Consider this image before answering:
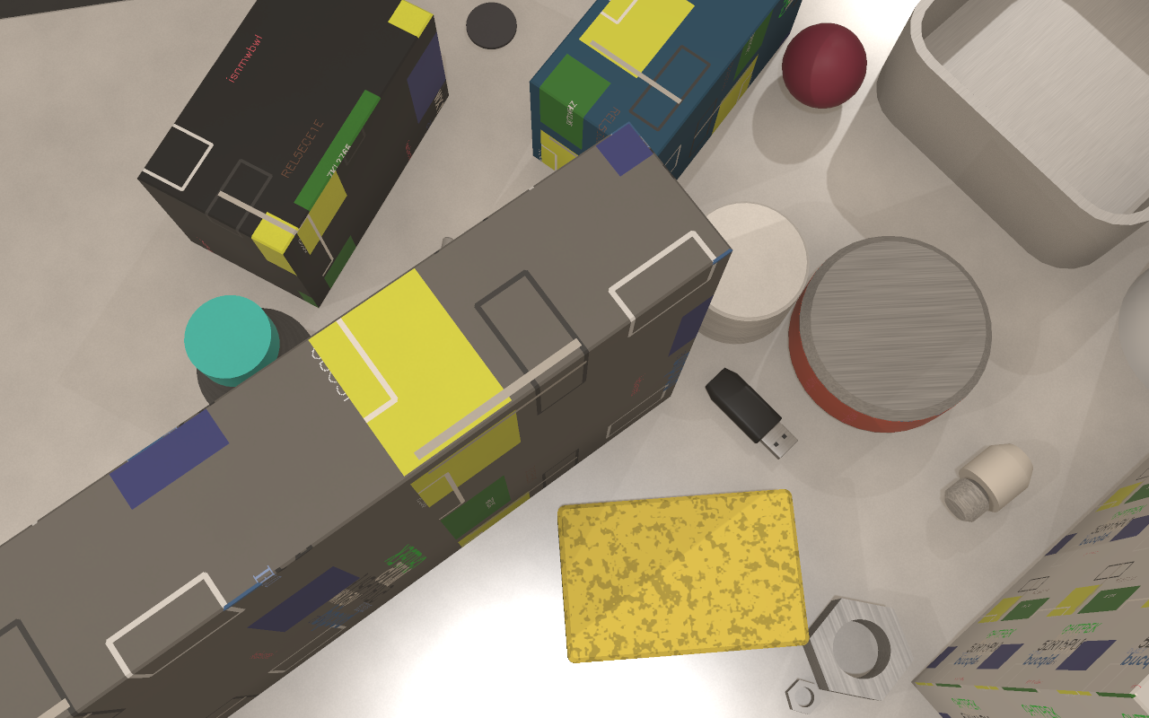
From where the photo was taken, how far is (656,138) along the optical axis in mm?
495

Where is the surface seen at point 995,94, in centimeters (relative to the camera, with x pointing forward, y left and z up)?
(58.4, -20.7, 13.0)

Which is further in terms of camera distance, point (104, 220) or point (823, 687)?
point (104, 220)

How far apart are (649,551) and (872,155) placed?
0.747 ft

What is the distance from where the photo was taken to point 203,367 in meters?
0.409

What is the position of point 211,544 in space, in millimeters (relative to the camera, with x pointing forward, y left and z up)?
(328, 100, -51)

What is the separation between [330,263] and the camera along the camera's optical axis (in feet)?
1.770

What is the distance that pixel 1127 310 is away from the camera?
55.2 cm

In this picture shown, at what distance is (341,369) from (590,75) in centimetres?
21.5

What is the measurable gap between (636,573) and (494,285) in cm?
18.8

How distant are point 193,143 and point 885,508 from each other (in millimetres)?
339

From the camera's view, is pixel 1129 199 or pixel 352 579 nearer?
pixel 352 579

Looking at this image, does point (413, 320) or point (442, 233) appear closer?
point (413, 320)

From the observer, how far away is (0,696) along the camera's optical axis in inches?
12.50

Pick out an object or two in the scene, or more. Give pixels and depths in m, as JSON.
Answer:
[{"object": "can", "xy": [890, 334], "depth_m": 0.519}, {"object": "box", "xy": [301, 135], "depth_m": 0.493}]

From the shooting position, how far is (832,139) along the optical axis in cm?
58.0

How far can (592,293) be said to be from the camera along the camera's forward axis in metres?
0.348

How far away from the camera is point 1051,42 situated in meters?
0.591
